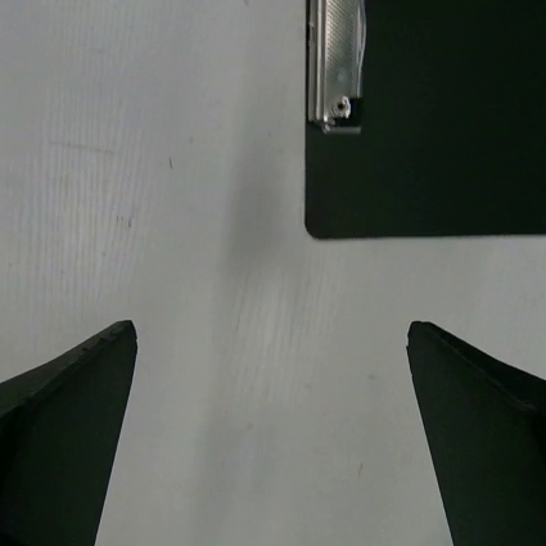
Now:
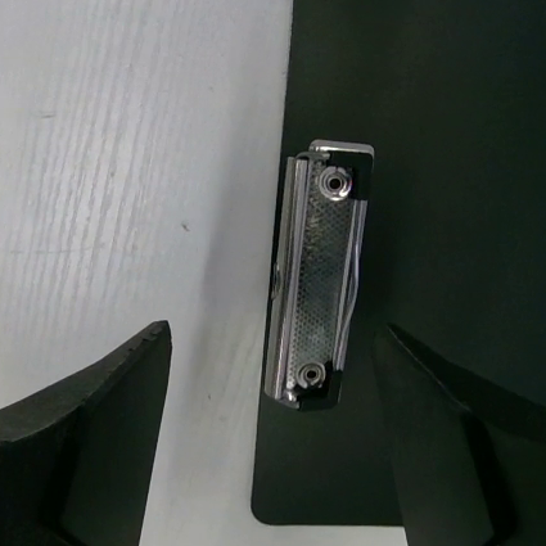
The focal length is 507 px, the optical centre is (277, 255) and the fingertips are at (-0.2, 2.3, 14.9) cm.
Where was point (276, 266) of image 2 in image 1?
[310, 23]
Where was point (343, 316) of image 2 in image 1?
[358, 58]
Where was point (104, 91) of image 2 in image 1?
out of view
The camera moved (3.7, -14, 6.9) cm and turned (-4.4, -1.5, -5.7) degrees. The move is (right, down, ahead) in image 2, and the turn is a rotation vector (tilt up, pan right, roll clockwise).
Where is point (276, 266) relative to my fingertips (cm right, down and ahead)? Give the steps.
In image 1: (310, 23)
Lens distortion: small
Corrected for the turn = (310, 23) rotated by (4.4, 1.5, 5.7) degrees = (351, -21)
Parallax in y = -21 - 266 = -287 px
Pixels from centre = -21 - 255 = -276 px
Depth = (focal length · move down - pixels from centre · move ahead) / parallax = (507 · (-14) - (-276) · 6.9) / (-287) = (-7098 - (-1904.4)) / (-287) = -5193.6 / (-287) = 18.1 cm
Right of the camera = (x - centre x) · depth / focal length = (276 - 277) · 18.1 / 507 = 0.0 cm
Down from the camera = (y - centre y) · depth / focal length = (266 - 255) · 18.1 / 507 = 0.4 cm
Offset = (right, down, depth) - fingertips = (0.0, 0.4, 18.1) - (-0.2, 2.3, 14.9) = (0.2, -1.9, 3.2) cm
Between the fingers? no
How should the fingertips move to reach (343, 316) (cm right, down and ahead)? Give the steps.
In image 1: (358, 58)
Lens distortion: small
Corrected for the turn = (358, 58) rotated by (4.4, 1.5, 5.7) degrees = (397, 21)
Parallax in y = 21 - 316 = -295 px
Pixels from centre = 21 - 255 = -234 px
Depth = (focal length · move down - pixels from centre · move ahead) / parallax = (507 · (-14) - (-234) · 6.9) / (-295) = (-7098 - (-1614.6)) / (-295) = -5483.4 / (-295) = 18.6 cm
Right of the camera = (x - centre x) · depth / focal length = (343 - 277) · 18.6 / 507 = 2.4 cm
Down from the camera = (y - centre y) · depth / focal length = (316 - 255) · 18.6 / 507 = 2.2 cm
Offset = (right, down, depth) - fingertips = (2.4, 2.2, 18.6) - (-0.2, 2.3, 14.9) = (2.6, -0.1, 3.7) cm
Between the fingers? no
